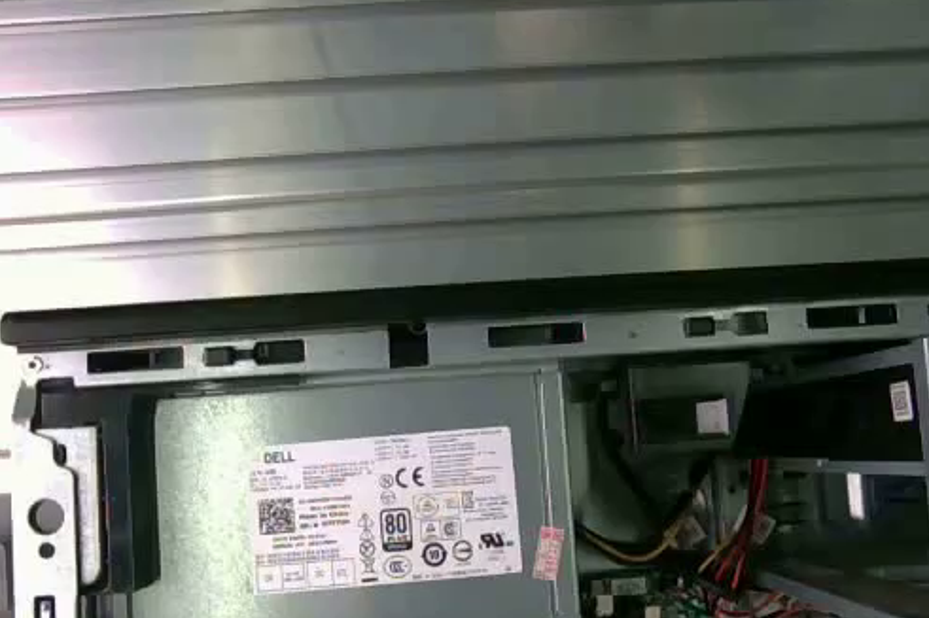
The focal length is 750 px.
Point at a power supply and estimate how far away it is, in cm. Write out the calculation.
Location: (350, 515)
Opposite edges: (157, 530), (569, 499)
Size in the image = sqrt((569 - 157)^2 + (530 - 499)^2) = 413 px
Physical size ≈ 11.9 cm
Distance from the camera = focal length * physical size / size in the image = 750 * 11.9 / 413 = 21.6 cm
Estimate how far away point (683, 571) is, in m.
0.344
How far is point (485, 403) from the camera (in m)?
0.218
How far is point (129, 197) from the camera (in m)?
0.381
